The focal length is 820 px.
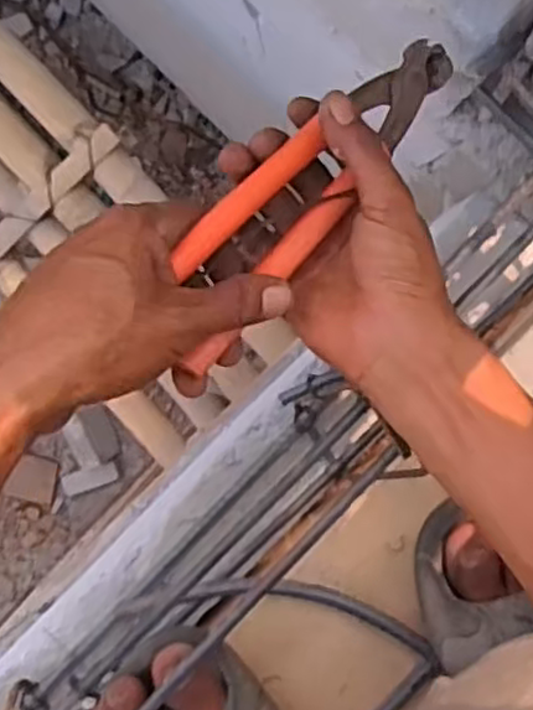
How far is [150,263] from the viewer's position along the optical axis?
35.4 centimetres

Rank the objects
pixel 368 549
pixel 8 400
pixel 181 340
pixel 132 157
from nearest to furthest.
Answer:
pixel 8 400 → pixel 181 340 → pixel 368 549 → pixel 132 157

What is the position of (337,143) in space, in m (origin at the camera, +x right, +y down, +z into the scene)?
(0.033, -0.099, 0.375)

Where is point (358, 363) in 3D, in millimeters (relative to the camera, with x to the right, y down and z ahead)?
(45, 4, 392)

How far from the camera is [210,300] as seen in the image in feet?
1.202

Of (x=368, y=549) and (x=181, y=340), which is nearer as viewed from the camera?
(x=181, y=340)

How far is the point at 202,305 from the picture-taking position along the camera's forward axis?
0.363 metres

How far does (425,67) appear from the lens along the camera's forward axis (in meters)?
0.433

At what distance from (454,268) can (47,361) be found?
33.1 cm

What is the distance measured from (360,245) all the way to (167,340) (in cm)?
10.3

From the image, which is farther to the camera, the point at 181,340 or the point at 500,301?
the point at 500,301

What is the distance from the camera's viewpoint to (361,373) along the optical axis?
39.5 centimetres

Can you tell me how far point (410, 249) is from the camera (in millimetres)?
373

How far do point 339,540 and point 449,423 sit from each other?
201 mm

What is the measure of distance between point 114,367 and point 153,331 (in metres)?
0.022

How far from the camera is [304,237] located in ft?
1.344

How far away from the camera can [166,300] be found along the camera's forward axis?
1.156 feet

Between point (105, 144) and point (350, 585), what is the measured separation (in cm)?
82.7

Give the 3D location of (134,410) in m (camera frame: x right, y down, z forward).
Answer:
(-0.187, 0.077, 1.220)

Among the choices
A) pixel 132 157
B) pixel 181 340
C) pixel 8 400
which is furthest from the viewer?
pixel 132 157

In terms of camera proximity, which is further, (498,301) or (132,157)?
(132,157)

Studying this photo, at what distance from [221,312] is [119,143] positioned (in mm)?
891

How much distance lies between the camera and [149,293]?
346 millimetres
